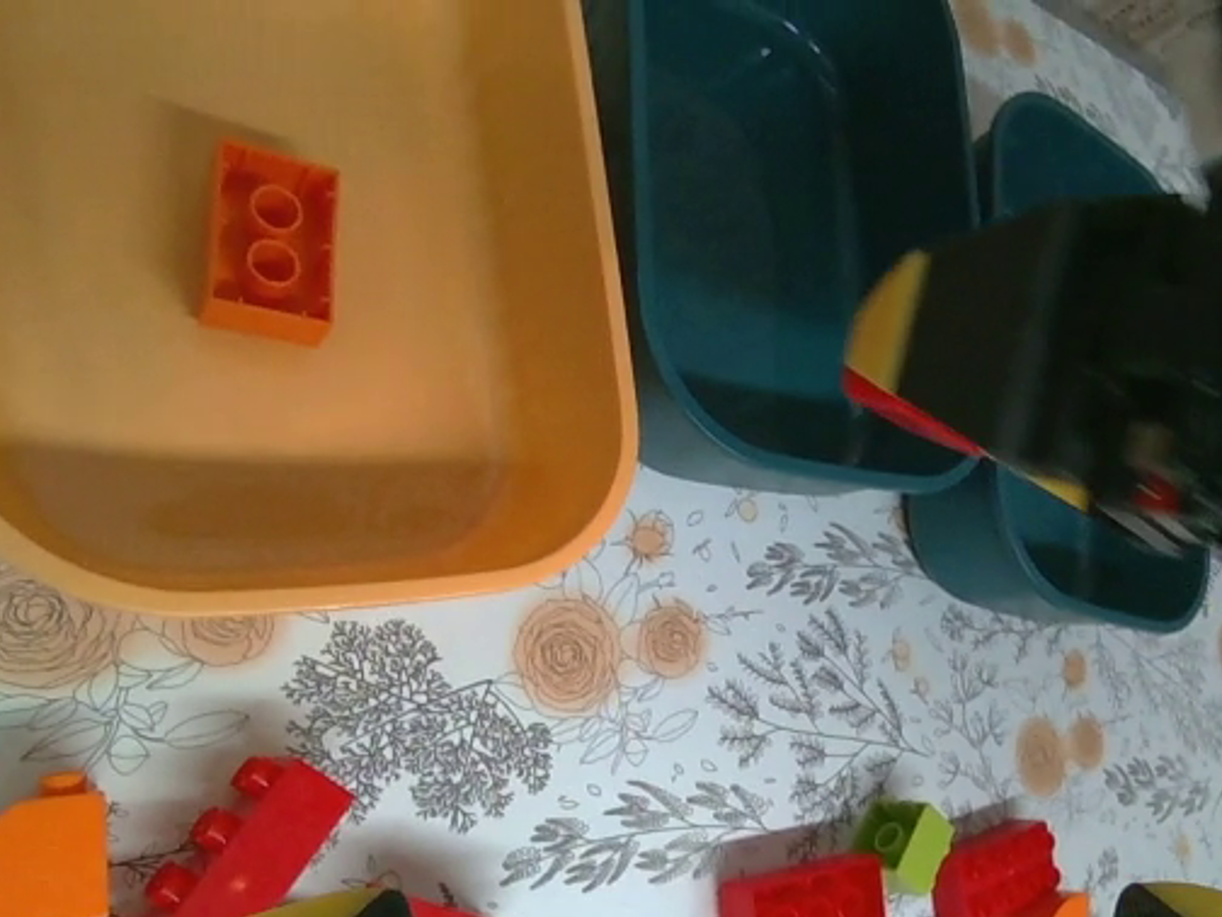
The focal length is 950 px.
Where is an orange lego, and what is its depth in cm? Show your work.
Pixel: (277, 204)
Opposite edges: (263, 333), (282, 157)
Span in the image = sqrt((282 - 263)^2 + (333 - 157)^2) = 177 px
Actual span ≈ 5.1 cm
Depth = focal length * actual span / span in the image = 950 * 5.1 / 177 = 27.4 cm
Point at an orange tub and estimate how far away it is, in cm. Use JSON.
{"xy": [163, 462], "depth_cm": 25.5}
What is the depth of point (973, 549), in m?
0.40
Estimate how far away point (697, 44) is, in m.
0.39
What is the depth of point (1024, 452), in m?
0.21
